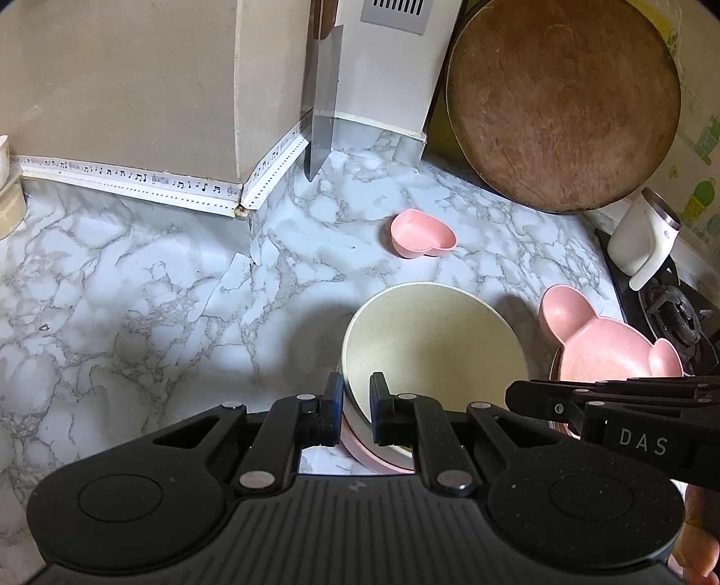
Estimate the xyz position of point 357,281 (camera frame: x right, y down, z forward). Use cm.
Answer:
(0.1, -1.8, 32.4)

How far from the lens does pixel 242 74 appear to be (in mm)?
194

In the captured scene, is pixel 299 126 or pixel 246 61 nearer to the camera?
pixel 246 61

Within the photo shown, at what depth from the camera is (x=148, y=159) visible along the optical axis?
0.258m

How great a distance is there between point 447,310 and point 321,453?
133mm

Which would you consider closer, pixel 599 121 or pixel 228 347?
pixel 228 347

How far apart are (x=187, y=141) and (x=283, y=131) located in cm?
11.6

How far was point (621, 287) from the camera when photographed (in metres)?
0.409

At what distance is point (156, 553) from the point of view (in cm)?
3.5

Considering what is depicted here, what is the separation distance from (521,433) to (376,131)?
445 millimetres

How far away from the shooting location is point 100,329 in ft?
0.788

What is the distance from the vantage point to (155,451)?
0.062m

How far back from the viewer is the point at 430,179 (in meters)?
0.464

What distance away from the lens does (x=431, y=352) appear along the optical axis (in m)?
0.219

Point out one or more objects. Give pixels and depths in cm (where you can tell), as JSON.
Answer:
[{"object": "pink bowl", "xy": [360, 445]}, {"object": "marble tabletop", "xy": [134, 293], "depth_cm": 27.0}, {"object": "cream bowl", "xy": [434, 341], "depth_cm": 21.7}]

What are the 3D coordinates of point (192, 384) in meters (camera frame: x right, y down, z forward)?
(-0.127, 0.065, 0.234)

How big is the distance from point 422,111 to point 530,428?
1.427ft
